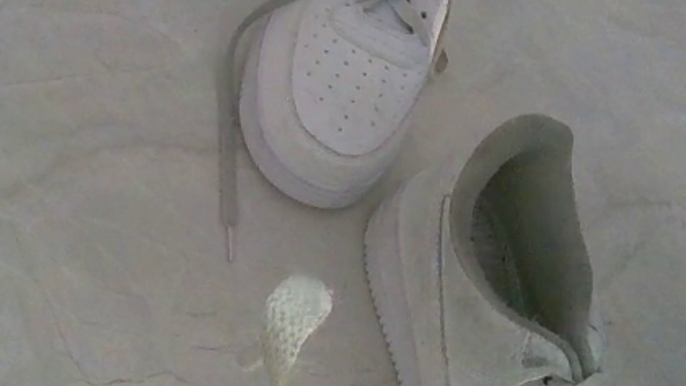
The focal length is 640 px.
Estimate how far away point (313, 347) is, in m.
0.320
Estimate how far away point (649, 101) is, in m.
0.465
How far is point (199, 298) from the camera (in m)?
0.313
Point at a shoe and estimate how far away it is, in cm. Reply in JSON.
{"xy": [478, 269], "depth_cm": 26.7}
